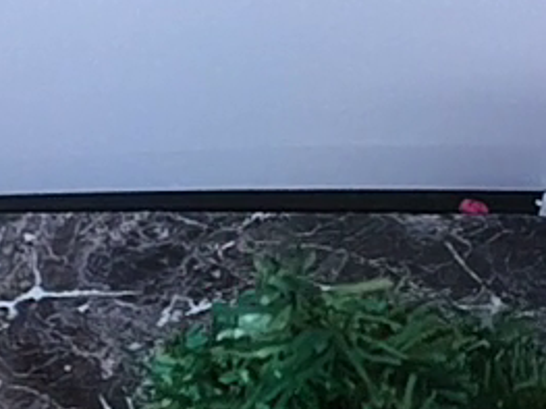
For this image, determine the depth of point (113, 322). (in cm) Just the number.
53.6
Camera distance of point (175, 121) (cm)? Just the number.
55.3
Tell me the distance between the camera and point (299, 44). (in cm) Just the number.
46.2
Find how much deeper point (414, 277) is than point (260, 376) in this image. (in cm) Just the number.
32.6
